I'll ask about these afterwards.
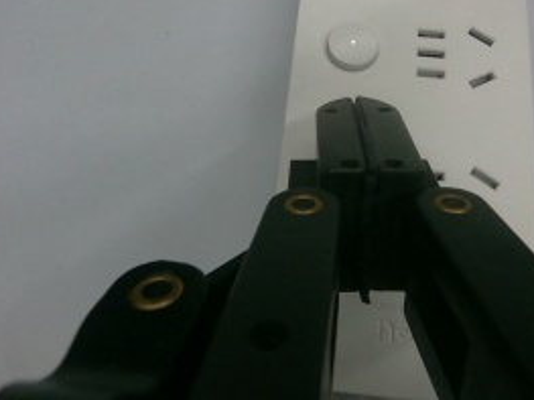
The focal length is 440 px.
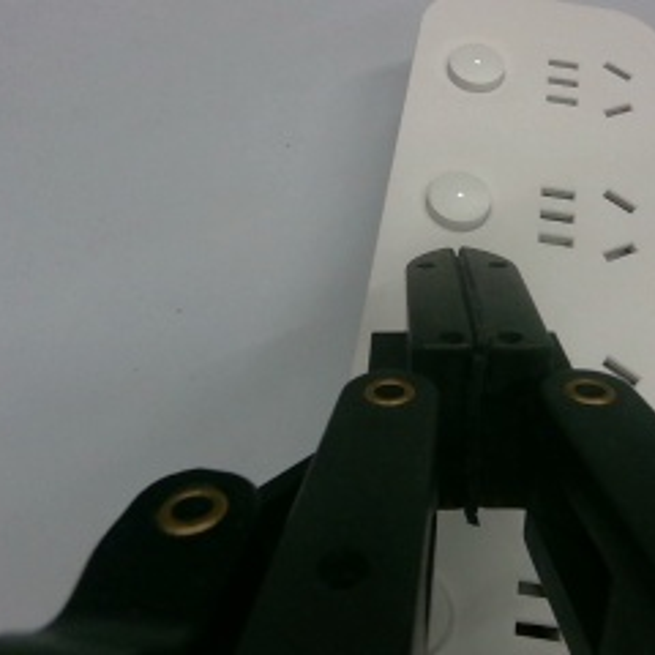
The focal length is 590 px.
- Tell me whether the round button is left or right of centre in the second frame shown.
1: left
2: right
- 2
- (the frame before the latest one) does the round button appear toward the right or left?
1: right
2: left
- 1
